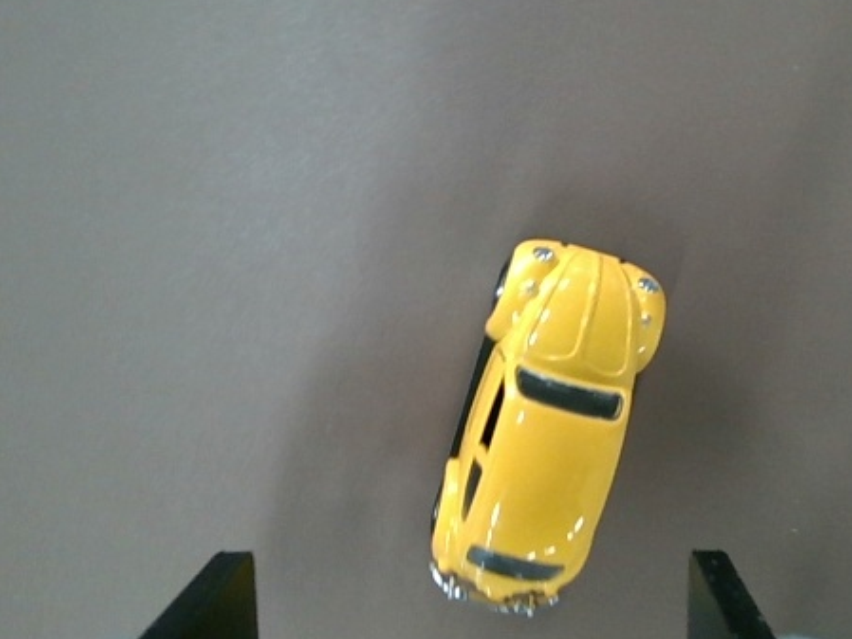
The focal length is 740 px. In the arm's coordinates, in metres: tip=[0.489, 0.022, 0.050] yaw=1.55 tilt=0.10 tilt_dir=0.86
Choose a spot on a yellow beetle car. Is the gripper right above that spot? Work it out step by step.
Yellow beetle car: at (547, 427)
Where the gripper would land: (471, 501)
Gap right in the picture ≈ 0.021 m
Gap up in the picture ≈ 0.020 m
Picture right, in the arm's axes = (cos(yaw), sin(yaw)) = (cos(1.55), sin(1.55)) = (0.021, 1.000)
Picture up, in the arm's axes = (-sin(yaw), cos(yaw)) = (-1.000, 0.021)
Move = gap right × picture right + gap up × picture up = 0.021 × (0.021, 1.000) + 0.020 × (-1.000, 0.021) = (-0.020, 0.021) m
Target = tip + move = (0.489, 0.022) + (-0.020, 0.021) = (0.469, 0.043) m
Length of the move = √((-0.020)² + 0.021²) = 0.029 m
Lined up (within 0.02 m)? 0.029 ≥ 0.02, so no
